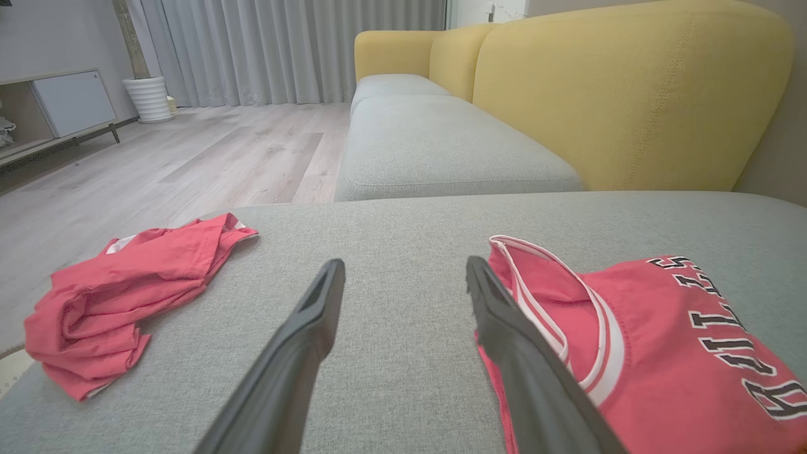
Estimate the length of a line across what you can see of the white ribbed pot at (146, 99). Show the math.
Physical size ≈ 27.6 cm
Opposite edges: (134, 102), (167, 95)
Size in the image = √((167 − 134)² + (102 − 95)²) = 34 px
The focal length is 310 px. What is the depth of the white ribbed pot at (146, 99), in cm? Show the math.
Depth = focal length × physical size / size in the image = 310 × 27.6 / 34 = 251.6 cm
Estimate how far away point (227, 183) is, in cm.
149.7
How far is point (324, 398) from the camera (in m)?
0.21
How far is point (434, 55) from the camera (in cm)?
234.4
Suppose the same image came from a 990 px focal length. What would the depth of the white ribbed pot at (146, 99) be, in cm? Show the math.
Depth = focal length × physical size / size in the image = 990 × 27.6 / 34 = 803.6 cm
